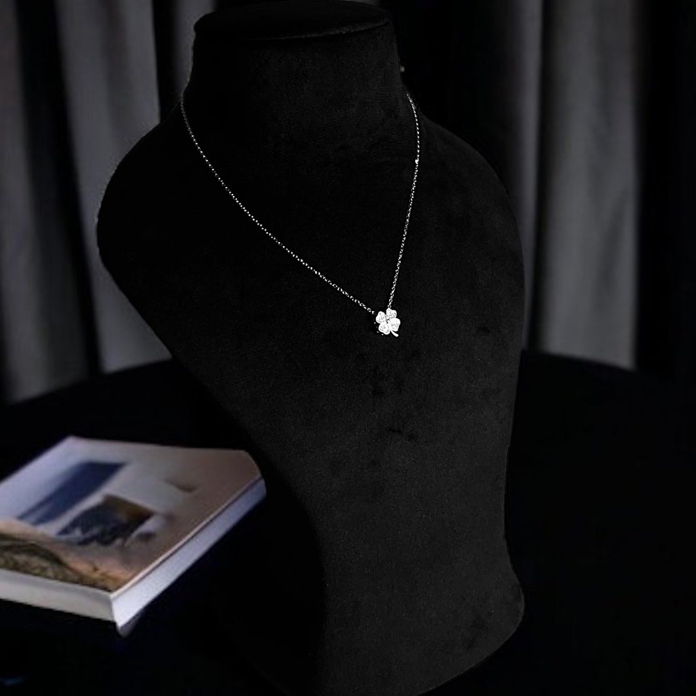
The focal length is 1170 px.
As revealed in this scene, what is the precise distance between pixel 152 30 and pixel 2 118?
0.18 m

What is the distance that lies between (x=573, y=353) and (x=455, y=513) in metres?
0.71

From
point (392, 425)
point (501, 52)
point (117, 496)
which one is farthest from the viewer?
point (501, 52)

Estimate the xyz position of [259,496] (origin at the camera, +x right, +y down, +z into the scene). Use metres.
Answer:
(-0.06, 0.11, 0.84)

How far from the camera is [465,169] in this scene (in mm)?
701

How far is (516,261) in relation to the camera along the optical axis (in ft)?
2.26

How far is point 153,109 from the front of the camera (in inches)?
47.2

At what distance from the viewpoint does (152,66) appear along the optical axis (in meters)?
1.17

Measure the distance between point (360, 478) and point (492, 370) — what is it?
10 centimetres

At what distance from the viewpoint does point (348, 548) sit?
623mm

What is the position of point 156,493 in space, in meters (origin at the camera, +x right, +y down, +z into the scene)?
(-0.13, 0.10, 0.81)

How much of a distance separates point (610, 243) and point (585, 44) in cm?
21

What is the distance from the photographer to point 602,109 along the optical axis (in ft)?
4.03

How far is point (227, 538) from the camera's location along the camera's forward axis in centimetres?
80

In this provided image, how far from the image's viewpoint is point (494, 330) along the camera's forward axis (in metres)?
0.65

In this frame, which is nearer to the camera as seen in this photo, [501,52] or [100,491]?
[100,491]

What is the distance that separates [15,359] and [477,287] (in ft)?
2.55

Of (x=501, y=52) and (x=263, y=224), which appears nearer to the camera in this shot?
(x=263, y=224)

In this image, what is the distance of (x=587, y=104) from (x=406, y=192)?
628mm

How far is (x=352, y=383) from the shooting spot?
609mm

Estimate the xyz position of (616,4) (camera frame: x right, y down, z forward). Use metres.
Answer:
(0.27, -0.35, 1.20)

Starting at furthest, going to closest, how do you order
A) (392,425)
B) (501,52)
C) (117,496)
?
(501,52) → (117,496) → (392,425)

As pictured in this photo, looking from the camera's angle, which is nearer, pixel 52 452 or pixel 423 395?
pixel 423 395
